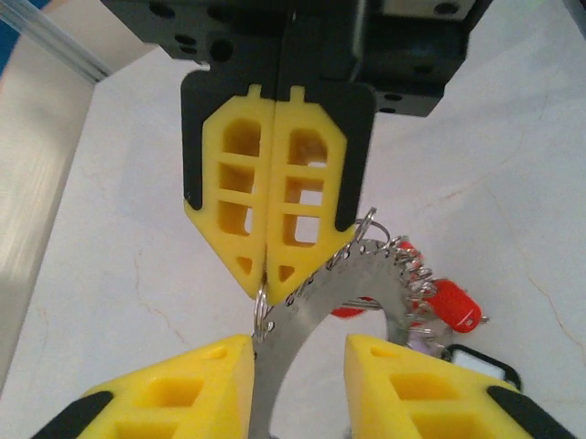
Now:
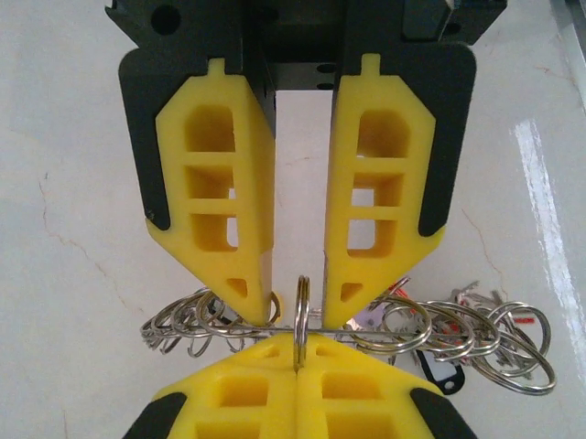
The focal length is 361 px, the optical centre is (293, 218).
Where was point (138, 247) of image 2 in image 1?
[211, 315]
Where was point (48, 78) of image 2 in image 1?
[146, 171]
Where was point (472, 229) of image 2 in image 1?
[539, 297]
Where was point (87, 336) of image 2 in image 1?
hidden
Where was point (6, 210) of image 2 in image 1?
[109, 282]
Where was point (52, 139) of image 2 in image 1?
[147, 221]
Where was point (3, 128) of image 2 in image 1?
[111, 213]
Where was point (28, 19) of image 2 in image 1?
[137, 127]
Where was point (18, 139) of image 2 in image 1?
[122, 222]
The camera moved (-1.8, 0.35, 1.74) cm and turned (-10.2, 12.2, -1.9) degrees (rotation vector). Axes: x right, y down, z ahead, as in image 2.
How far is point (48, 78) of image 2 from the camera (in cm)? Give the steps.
Same point in image 1: (146, 171)
Lens distortion: small
With the camera's turn undone = (146, 171) rotated by (10.2, -12.2, 1.9) degrees = (40, 85)
Parallax in x = 40 - 48 = -8 px, too small to triangulate
Depth ~ 41.3 cm
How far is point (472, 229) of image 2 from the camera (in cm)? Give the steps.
Same point in image 1: (539, 297)
Lens distortion: small
With the camera's turn undone = (539, 297) rotated by (10.2, -12.2, 1.9) degrees = (434, 232)
Parallax in x = 434 - 472 = -38 px
Pixels from centre = 434 - 293 = 141 px
Depth = (focal length * move right - pixels from centre * move ahead) / parallax = (361 * (-1.8) - 141 * 1.74) / (-38) = (-649.8 - 245.34) / (-38) = -895.14 / (-38) = 23.6 cm
